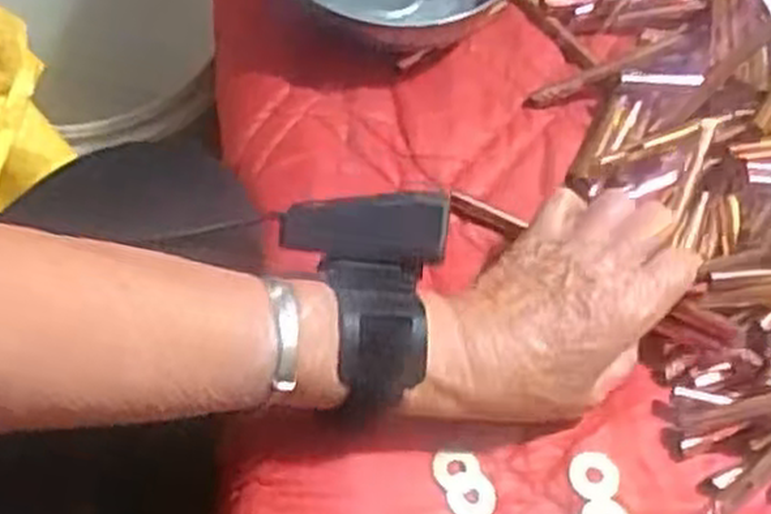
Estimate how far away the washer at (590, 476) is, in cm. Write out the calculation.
Opposite edges: (567, 476), (620, 476)
Actual size ≈ 2.4 cm
Size in pixels = 620 - 567 = 53 px
Focal length ≈ 930 px
Distance = focal length · actual size / size in pixels = 930 · 2.4 / 53 = 42.1 cm
